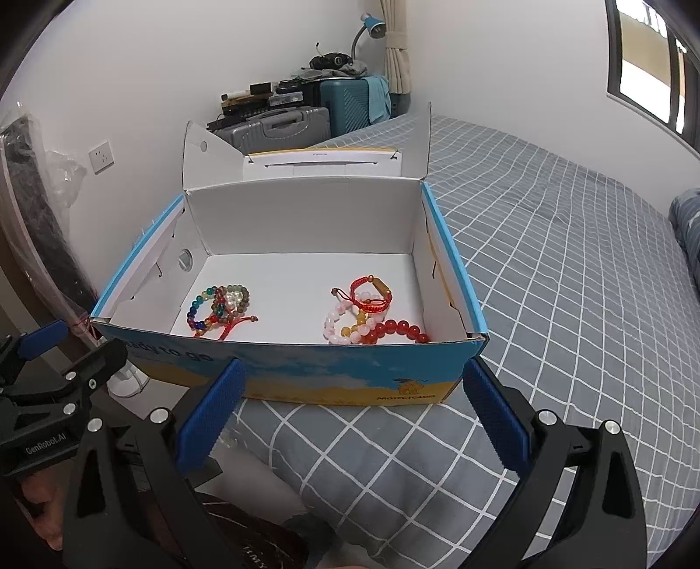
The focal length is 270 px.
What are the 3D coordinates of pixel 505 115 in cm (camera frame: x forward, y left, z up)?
(89.2, -66.1, 75.8)

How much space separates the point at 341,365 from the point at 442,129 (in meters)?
1.139

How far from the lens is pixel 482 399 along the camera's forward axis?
8.7cm

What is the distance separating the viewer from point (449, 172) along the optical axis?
69.5 centimetres

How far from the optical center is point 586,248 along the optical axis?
44.3cm

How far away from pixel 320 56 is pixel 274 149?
0.563m

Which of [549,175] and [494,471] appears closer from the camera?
[494,471]

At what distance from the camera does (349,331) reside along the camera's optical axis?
289 mm

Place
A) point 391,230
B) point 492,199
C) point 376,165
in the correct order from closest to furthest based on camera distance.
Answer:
1. point 391,230
2. point 376,165
3. point 492,199

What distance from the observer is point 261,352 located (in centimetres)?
15.9

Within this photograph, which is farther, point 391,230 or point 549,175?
point 549,175

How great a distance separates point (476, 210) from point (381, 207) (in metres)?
0.297

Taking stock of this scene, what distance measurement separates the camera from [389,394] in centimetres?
21.1

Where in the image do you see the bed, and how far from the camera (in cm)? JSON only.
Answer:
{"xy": [568, 284], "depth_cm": 35.1}

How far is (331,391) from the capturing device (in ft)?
0.683

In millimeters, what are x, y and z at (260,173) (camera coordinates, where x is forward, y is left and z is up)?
(521, 208, 241)

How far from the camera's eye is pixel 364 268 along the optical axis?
0.368 m

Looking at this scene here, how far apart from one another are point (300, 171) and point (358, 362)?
47.2cm
